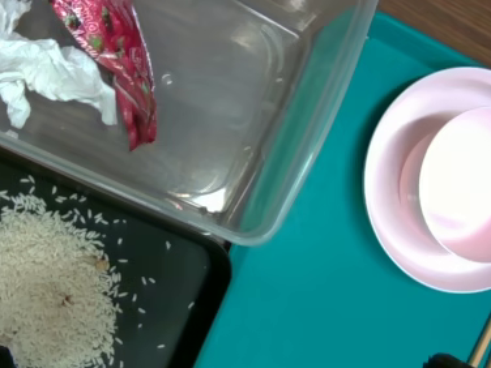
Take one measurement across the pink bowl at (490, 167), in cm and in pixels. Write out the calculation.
True span ≈ 12.1 cm
Edge pixels: (489, 107), (489, 262)
Span in pixels = 262 - 107 = 155 px
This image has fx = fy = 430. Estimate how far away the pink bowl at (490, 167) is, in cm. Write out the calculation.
Distance = focal length * true span / span in pixels = 430 * 12.1 / 155 = 33.6 cm
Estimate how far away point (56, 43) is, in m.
0.294
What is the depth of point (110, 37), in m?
0.286
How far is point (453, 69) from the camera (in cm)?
33.9
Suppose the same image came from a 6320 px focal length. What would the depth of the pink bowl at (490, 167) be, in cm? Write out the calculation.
Distance = focal length * true span / span in pixels = 6320 * 12.1 / 155 = 493.4 cm
